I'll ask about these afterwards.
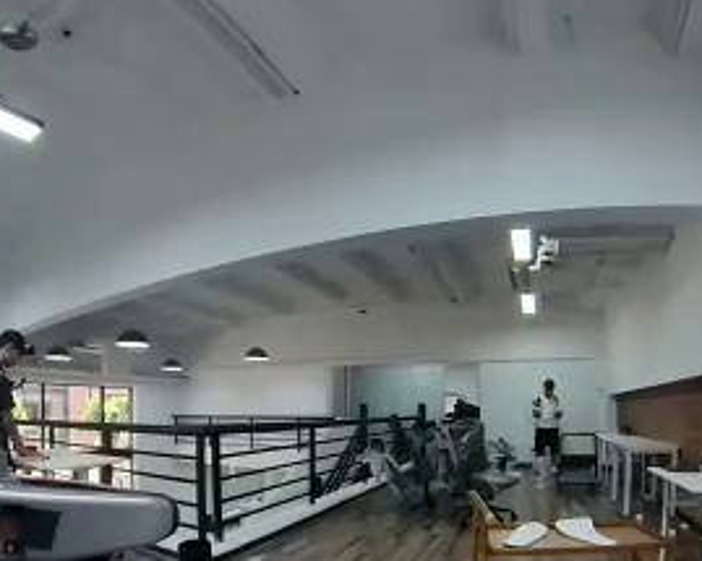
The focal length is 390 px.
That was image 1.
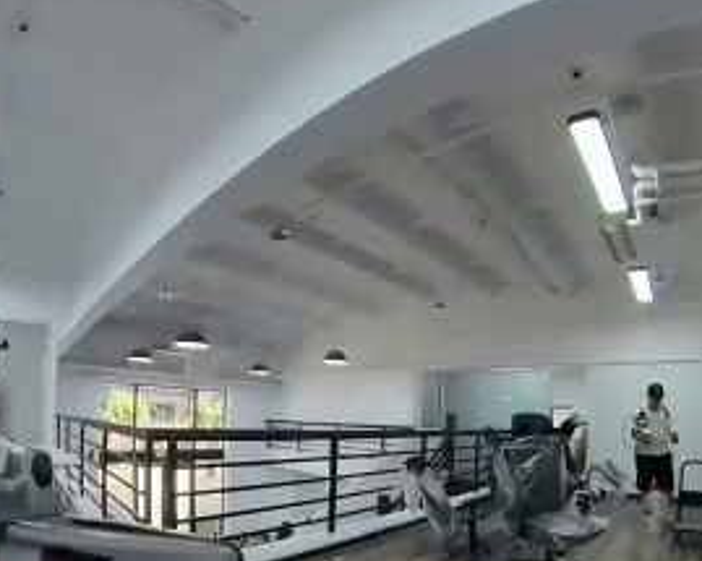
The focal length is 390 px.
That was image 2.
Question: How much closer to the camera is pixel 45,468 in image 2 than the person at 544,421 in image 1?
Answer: 4.66 metres

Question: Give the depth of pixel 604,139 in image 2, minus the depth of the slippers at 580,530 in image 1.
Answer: 1.18 metres

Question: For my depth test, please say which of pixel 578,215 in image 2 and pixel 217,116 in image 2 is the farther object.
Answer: pixel 578,215 in image 2

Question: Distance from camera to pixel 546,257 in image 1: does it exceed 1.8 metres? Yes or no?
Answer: yes

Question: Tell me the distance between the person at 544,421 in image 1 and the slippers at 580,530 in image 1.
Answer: 4.36 metres

